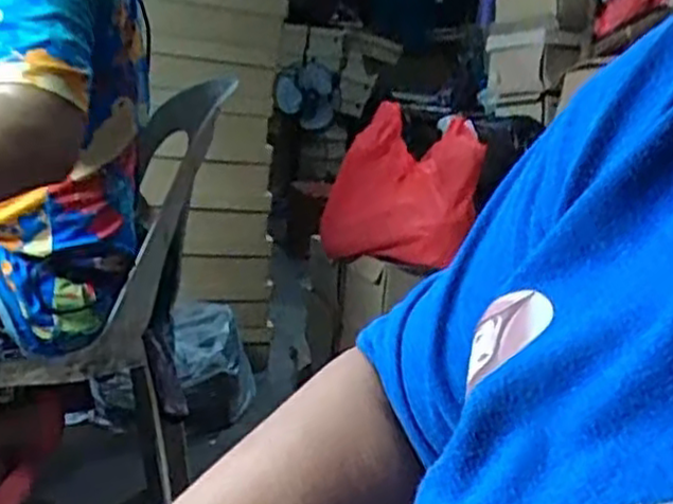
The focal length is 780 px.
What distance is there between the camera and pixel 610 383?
183 mm

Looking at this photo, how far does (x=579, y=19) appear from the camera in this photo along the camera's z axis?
4.214ft

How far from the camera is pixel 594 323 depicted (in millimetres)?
198

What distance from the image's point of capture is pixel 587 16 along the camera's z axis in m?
1.293

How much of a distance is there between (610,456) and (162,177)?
5.593ft

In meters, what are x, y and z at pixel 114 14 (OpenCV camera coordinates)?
(-0.256, -0.275, 0.903)

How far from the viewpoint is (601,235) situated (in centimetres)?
21.5

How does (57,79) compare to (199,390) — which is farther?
(199,390)

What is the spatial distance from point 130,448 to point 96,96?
873 mm

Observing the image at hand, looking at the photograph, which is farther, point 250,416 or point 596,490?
point 250,416

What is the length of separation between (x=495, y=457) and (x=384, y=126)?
103.6 cm

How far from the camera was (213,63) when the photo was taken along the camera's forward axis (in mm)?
2059

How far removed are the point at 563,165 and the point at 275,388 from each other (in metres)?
1.921

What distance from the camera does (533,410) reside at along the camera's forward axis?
0.635 ft

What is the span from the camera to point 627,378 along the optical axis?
0.180 meters

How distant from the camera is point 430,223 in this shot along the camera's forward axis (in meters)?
1.129

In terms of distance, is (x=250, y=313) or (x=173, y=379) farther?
(x=250, y=313)

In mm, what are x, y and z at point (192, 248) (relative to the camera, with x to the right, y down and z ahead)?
(-344, -9, 1870)

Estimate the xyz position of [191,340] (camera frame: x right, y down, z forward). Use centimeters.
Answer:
(-32.1, 19.6, 173.0)

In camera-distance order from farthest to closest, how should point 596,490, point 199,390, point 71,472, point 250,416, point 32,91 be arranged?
1. point 250,416
2. point 199,390
3. point 71,472
4. point 32,91
5. point 596,490

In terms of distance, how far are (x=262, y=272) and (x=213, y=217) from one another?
263 mm

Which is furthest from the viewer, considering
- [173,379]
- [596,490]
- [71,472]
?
[71,472]

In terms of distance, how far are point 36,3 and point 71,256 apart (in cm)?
31.4
